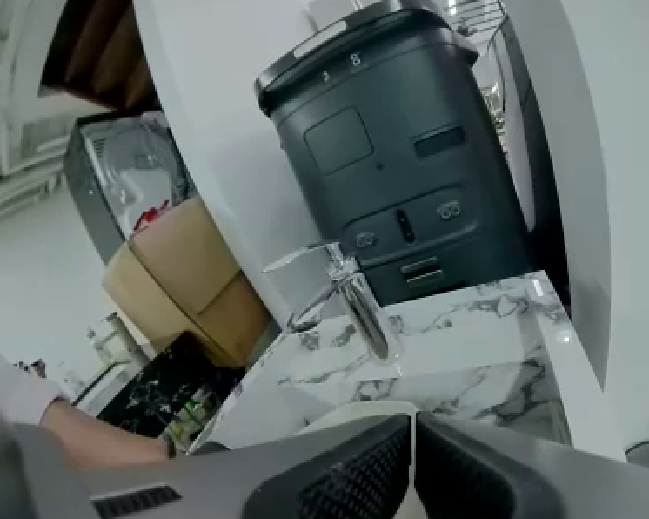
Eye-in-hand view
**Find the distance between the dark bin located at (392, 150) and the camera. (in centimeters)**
~58 centimeters

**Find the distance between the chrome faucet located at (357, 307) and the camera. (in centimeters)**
~31 centimeters

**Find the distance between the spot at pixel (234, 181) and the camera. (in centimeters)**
~82 centimeters

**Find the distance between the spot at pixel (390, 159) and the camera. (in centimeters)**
~59 centimeters

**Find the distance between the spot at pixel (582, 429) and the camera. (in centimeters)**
~9 centimeters

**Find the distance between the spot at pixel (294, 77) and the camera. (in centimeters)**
~61 centimeters

